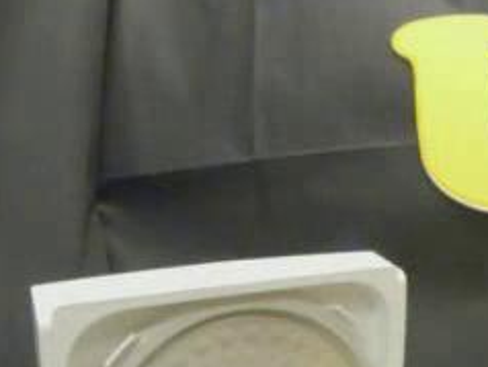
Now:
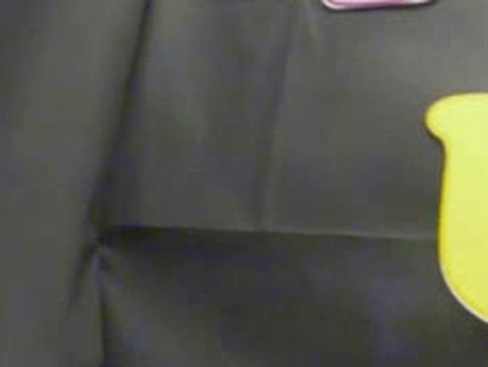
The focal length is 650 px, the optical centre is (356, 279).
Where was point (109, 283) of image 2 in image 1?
[111, 236]
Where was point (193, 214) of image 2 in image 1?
[186, 157]
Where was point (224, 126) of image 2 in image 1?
[203, 76]
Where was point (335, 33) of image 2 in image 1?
out of view
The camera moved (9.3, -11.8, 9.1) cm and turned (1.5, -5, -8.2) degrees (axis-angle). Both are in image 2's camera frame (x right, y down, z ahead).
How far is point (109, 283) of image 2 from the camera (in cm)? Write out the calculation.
Match in image 1: (111, 236)
Lens distortion: too large to triangulate
Depth by eye ≈ 101.4 cm
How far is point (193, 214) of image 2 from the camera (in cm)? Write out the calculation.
Match in image 1: (186, 157)
Lens distortion: too large to triangulate
Depth by eye ≈ 95.9 cm
